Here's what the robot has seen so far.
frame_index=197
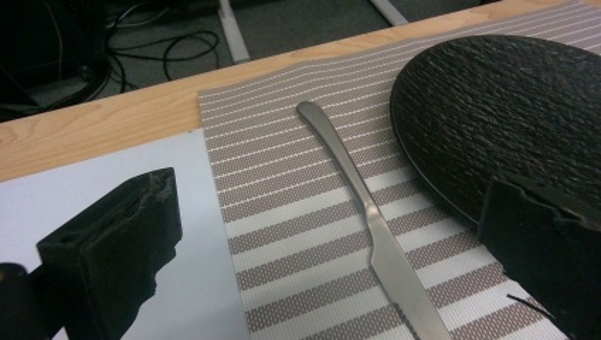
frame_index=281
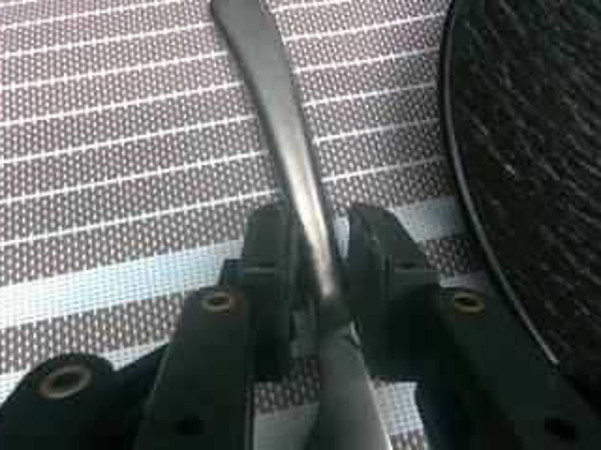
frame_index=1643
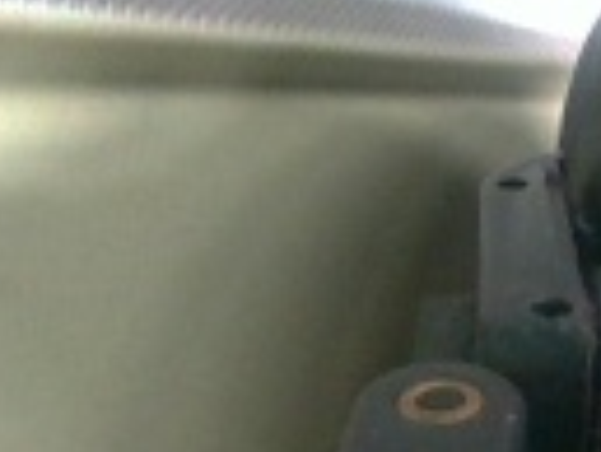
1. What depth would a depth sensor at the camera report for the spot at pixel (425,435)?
70 mm
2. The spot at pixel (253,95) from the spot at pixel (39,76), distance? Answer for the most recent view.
43 mm
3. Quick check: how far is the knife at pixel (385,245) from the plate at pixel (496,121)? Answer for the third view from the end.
135 mm
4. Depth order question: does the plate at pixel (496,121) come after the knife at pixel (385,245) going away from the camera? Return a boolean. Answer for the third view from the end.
True
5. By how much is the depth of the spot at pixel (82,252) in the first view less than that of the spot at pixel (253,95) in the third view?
127 mm
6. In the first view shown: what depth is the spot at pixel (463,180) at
195 mm
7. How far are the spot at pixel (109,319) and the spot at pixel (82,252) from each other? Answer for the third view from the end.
17 mm
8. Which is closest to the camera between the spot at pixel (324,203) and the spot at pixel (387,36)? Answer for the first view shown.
The spot at pixel (324,203)
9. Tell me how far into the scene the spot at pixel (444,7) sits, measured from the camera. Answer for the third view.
242 mm
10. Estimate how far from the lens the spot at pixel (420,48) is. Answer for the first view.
308 mm
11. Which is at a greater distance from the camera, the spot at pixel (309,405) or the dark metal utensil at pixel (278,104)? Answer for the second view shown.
The dark metal utensil at pixel (278,104)
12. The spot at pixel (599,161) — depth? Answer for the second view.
111 mm
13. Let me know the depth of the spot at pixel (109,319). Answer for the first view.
62 mm
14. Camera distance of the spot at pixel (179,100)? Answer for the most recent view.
171 mm
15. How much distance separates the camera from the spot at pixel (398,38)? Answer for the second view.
135 mm
